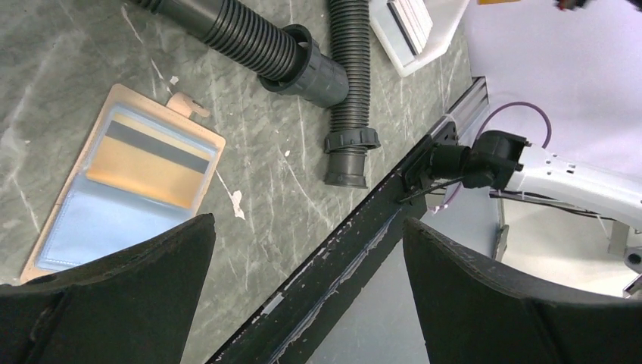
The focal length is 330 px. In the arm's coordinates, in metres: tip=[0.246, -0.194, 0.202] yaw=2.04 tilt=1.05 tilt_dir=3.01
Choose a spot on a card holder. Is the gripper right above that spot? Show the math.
Card holder: at (135, 189)
Spot straight below the gripper: (163, 188)
Error right in the image ~ -0.022 m
Error up in the image ~ 0.001 m
Image right, in the arm's axes = (cos(yaw), sin(yaw)) = (cos(2.04), sin(2.04)) = (-0.452, 0.892)
Image up, in the arm's axes = (-sin(yaw), cos(yaw)) = (-0.892, -0.452)
Move = error right * image right + error up * image up = -0.022 * (-0.452, 0.892) + 0.001 * (-0.892, -0.452) = (0.009, -0.020) m
Goal = tip + move = (0.246, -0.194) + (0.009, -0.020) = (0.255, -0.214) m
Distance to move = sqrt(0.009**2 + (-0.020)**2) = 0.022 m
Lined up (within 0.02 m)? 0.022 >= 0.02, so no
